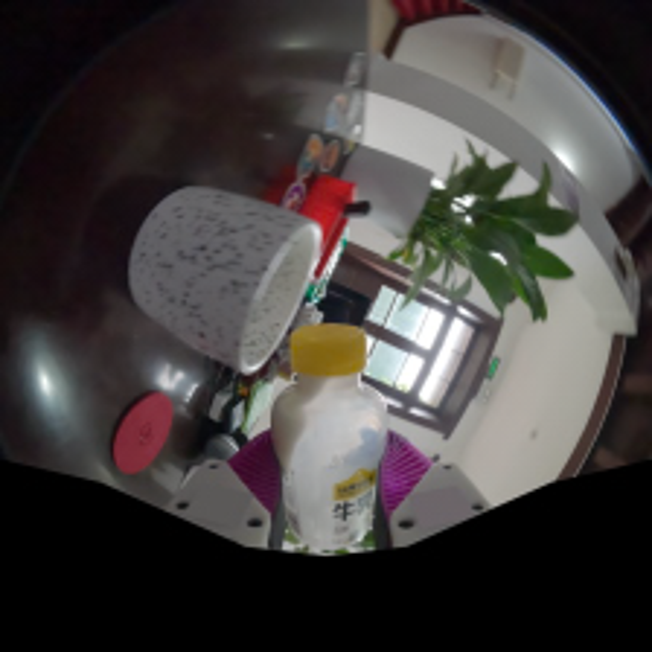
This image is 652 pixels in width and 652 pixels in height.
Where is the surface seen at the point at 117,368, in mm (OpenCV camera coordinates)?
(-126, 26, 113)

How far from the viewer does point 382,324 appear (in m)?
3.621

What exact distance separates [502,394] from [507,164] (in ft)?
11.862

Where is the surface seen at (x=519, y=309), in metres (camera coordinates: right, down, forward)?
(2.936, -0.229, 3.044)

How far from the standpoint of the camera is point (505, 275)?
0.336 m

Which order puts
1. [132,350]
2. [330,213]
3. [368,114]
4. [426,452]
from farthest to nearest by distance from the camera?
[426,452], [368,114], [330,213], [132,350]

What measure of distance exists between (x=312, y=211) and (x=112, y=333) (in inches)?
10.85

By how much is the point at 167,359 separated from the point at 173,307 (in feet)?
0.297

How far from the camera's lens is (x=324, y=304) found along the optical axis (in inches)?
36.19

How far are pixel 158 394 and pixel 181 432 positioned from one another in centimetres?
10.0

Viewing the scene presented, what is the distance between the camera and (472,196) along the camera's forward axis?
0.375 meters

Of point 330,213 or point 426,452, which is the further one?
point 426,452

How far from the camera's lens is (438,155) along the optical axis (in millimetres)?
967

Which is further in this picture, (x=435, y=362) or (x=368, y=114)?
(x=435, y=362)

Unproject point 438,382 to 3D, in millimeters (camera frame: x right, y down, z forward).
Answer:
(1688, 873, 3540)

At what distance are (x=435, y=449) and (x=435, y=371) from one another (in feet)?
3.968

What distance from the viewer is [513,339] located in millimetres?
3068

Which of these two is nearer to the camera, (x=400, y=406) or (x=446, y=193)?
(x=446, y=193)

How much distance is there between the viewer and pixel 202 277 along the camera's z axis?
0.317 ft

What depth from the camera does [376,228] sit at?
10.530 ft

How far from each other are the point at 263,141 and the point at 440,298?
362.4 cm

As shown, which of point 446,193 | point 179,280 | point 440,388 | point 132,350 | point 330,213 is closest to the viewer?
point 179,280

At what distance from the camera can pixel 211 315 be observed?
100 mm
